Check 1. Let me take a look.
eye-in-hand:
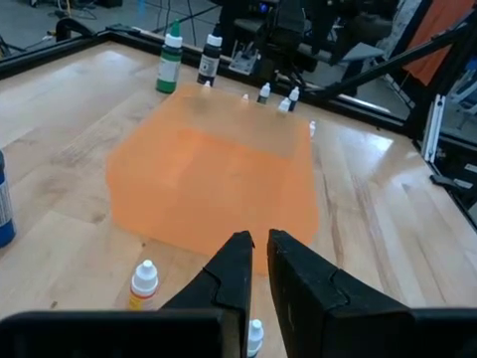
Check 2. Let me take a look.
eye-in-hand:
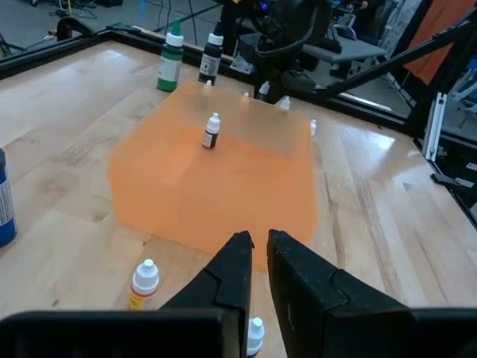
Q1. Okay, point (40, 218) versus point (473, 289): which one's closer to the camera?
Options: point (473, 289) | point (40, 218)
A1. point (40, 218)

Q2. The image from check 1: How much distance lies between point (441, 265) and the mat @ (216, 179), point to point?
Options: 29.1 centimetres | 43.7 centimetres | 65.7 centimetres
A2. 29.1 centimetres

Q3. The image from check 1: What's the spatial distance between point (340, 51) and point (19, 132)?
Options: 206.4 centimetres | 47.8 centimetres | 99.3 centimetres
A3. 47.8 centimetres

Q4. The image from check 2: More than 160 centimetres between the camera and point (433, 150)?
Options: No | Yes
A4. No

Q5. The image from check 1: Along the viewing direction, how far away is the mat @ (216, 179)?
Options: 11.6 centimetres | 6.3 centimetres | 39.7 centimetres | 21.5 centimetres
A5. 39.7 centimetres

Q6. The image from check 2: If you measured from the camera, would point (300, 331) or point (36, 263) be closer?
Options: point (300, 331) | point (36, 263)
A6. point (300, 331)

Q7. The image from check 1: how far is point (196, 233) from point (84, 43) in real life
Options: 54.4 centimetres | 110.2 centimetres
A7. 54.4 centimetres

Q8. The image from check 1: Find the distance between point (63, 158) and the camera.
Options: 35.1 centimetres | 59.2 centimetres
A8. 35.1 centimetres

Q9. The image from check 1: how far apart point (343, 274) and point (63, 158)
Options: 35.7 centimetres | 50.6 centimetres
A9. 35.7 centimetres

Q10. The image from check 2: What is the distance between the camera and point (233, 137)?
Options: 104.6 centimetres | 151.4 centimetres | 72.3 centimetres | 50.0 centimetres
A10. 50.0 centimetres

